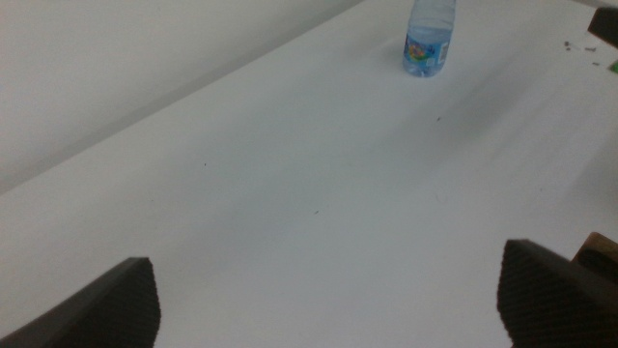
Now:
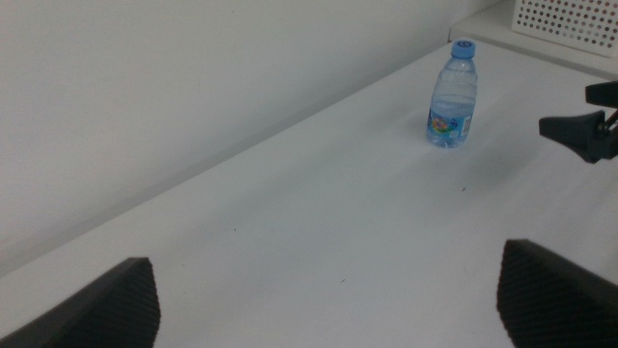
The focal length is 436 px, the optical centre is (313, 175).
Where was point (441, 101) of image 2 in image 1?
[419, 27]
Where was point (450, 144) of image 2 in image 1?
[426, 73]
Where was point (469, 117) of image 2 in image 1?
[447, 43]
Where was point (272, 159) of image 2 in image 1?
[242, 91]
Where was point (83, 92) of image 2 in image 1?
[30, 17]
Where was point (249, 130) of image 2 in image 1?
[217, 62]
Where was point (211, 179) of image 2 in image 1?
[179, 113]
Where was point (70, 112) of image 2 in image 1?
[17, 41]
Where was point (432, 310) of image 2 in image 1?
[405, 237]
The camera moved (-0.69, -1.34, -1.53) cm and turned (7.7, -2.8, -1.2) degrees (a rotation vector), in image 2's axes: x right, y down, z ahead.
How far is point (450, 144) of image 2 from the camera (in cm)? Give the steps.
In image 1: (426, 73)
Lens distortion: small
With the camera's turn undone = (426, 73) rotated by (-7.7, 2.8, 1.2) degrees = (448, 135)
Disparity in y = 135 - 144 = -9 px, too small to triangulate
Depth by eye ≈ 67.7 cm
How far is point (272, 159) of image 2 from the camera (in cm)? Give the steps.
In image 1: (242, 91)
Lens distortion: small
With the camera's turn undone = (242, 91) rotated by (-7.7, 2.8, 1.2) degrees = (266, 150)
Disparity in y = 150 - 159 = -9 px, too small to triangulate
Depth by eye ≈ 67.7 cm
